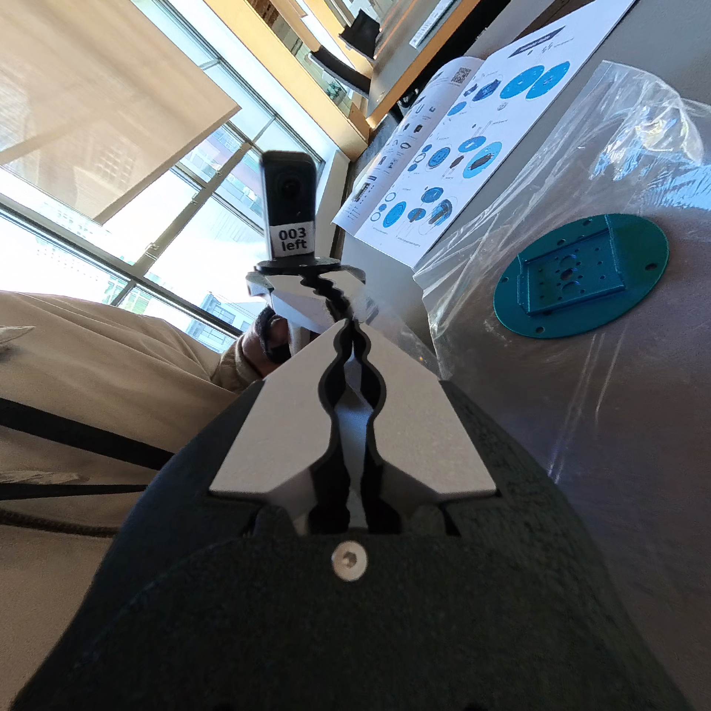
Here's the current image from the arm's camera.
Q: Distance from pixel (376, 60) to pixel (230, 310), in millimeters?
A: My estimate is 1748 mm.
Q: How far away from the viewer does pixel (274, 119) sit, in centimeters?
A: The depth is 398.2 cm.
